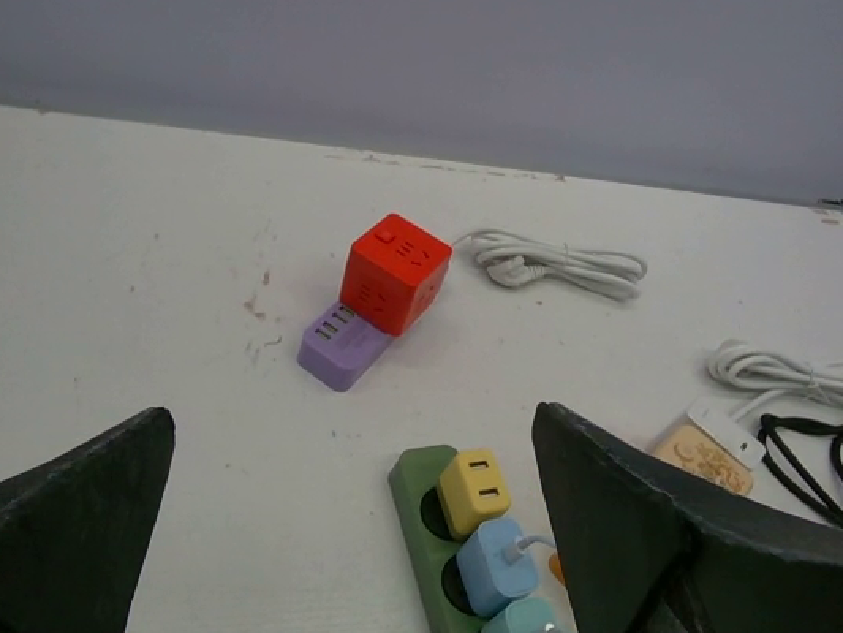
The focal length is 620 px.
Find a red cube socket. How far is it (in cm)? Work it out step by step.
Location: (397, 265)
Endpoints: (365, 317), (420, 227)
Apparent size = sqrt((420 - 365)^2 + (317 - 227)^2) = 105 px
Physical size: about 7.9 cm
Depth = focal length * physical size / apparent size = 620 * 7.9 / 105 = 46.6 cm
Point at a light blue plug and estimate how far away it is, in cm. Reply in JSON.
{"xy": [492, 581], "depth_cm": 33.2}
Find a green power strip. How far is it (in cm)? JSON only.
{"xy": [415, 475], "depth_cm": 40.6}
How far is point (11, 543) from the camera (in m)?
0.081
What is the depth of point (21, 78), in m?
0.610
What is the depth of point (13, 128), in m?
0.574
